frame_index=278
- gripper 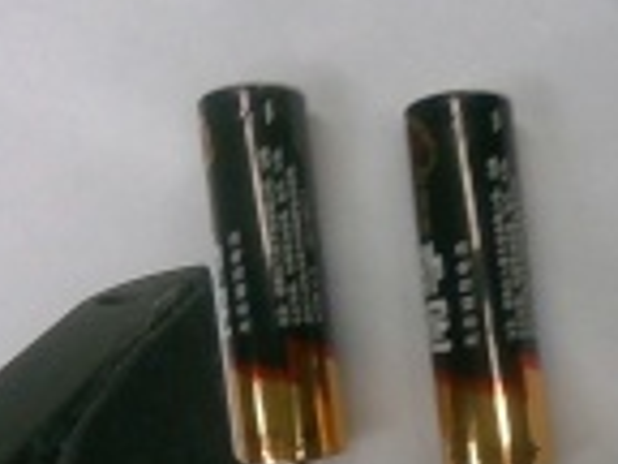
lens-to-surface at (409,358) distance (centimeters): 13
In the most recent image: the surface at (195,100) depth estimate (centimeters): 14
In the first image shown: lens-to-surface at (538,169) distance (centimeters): 13
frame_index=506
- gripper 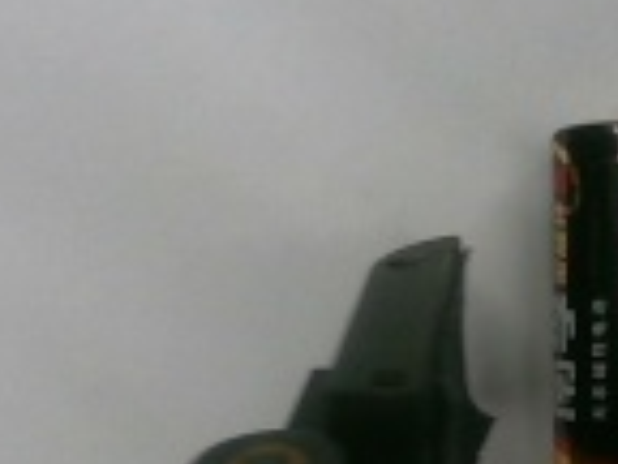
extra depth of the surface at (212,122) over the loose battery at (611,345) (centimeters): 3
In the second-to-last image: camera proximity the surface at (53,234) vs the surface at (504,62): surface at (504,62)
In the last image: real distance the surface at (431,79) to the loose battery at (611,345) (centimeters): 4
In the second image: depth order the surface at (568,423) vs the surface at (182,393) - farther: surface at (182,393)
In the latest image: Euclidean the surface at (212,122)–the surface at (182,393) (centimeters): 3
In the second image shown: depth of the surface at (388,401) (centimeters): 7
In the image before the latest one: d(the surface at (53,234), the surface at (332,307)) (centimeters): 4
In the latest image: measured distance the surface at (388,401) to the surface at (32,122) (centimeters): 7
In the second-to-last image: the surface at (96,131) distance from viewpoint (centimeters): 15
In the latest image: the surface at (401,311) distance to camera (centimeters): 8
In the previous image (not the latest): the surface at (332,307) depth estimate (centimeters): 13
